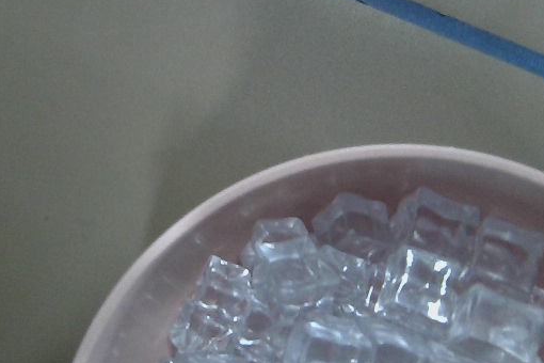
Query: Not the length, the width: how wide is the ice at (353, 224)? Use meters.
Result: About 0.029 meters across.
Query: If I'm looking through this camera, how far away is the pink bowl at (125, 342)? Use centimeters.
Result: 16.7 centimeters or so.
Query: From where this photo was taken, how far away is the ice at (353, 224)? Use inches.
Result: About 7.5 inches.
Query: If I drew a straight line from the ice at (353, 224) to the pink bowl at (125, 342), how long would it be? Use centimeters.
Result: 9.3 centimeters
